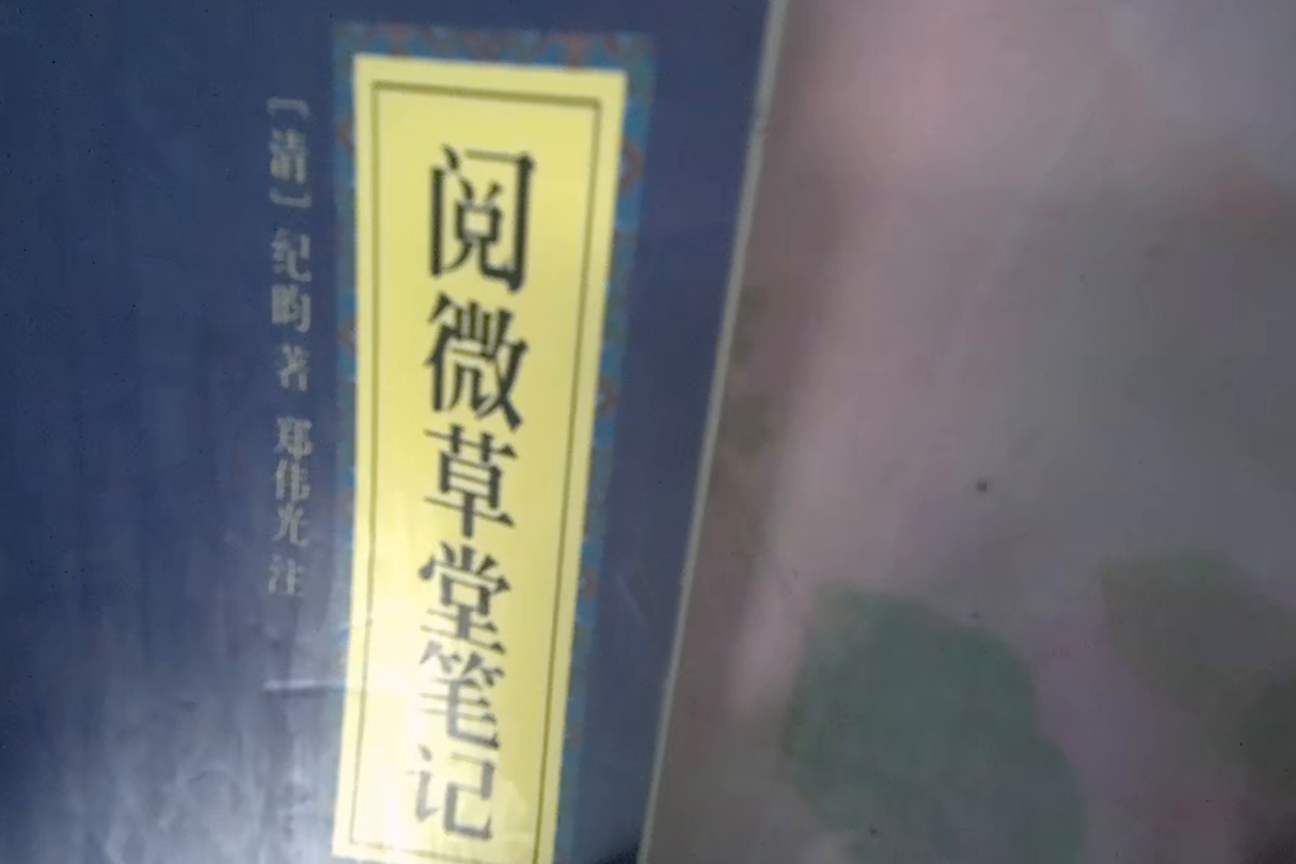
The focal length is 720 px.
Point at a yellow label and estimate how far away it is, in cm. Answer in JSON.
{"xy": [481, 146], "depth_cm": 7.1}
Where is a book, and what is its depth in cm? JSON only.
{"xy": [175, 208], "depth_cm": 7.9}
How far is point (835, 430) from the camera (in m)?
0.084
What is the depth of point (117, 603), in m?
0.091
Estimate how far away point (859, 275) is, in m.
0.079
